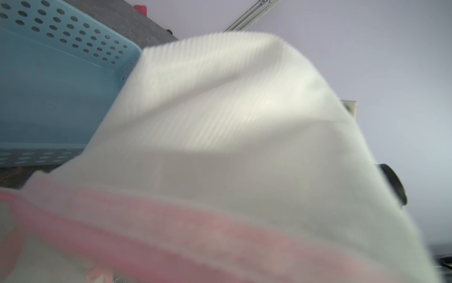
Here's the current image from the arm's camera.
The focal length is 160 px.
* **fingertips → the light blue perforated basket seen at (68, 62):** 37.6 centimetres
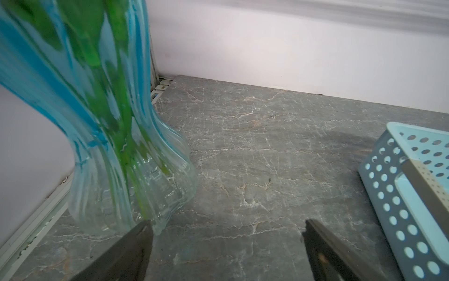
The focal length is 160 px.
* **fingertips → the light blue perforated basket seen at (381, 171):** 23.0 centimetres
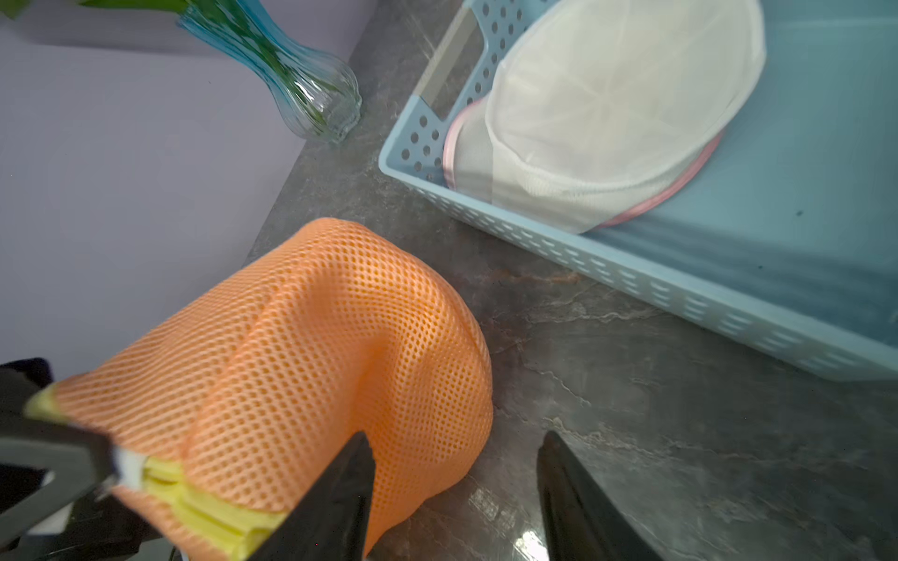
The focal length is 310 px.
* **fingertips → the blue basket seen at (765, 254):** 19.5 centimetres
